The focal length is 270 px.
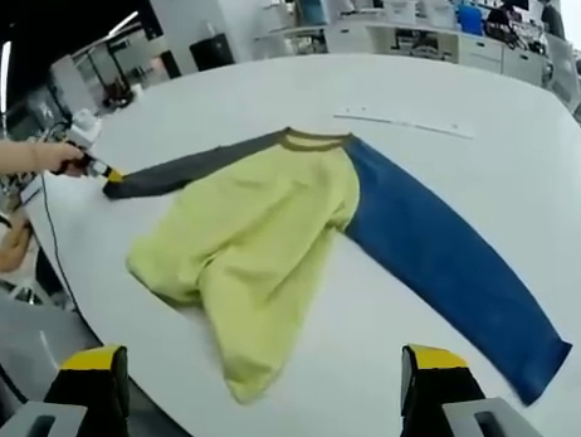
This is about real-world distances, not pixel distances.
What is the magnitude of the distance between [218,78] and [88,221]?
2.809 feet

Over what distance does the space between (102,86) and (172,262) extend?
6458 mm

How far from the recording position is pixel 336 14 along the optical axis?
191.3 centimetres

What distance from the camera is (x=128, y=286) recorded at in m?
0.32

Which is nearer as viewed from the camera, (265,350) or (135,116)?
(265,350)

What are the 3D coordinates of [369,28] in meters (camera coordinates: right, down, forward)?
(0.718, -1.639, 1.803)

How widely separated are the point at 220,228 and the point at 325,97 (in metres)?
0.47

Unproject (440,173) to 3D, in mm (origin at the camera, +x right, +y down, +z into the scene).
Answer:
(229, -70, 355)

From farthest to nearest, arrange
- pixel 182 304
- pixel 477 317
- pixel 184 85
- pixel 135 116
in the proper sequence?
pixel 184 85 > pixel 135 116 > pixel 182 304 > pixel 477 317

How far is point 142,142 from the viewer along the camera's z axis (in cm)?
70.8

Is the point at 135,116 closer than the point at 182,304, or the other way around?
the point at 182,304

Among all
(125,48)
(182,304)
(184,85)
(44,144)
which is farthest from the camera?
(125,48)

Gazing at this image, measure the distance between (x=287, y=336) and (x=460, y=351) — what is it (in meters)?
0.17

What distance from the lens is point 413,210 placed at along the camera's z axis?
313 millimetres

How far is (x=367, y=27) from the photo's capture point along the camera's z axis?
178.0 centimetres

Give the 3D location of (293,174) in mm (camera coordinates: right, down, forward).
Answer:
(5, -64, 387)

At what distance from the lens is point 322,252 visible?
11.73 inches

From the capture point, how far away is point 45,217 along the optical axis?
0.58 metres

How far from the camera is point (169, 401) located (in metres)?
0.20

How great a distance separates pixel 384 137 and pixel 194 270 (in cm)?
38.1

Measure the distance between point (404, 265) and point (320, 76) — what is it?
2.286 feet

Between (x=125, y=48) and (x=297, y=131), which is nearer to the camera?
(x=297, y=131)

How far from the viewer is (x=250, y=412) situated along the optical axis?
0.622 ft
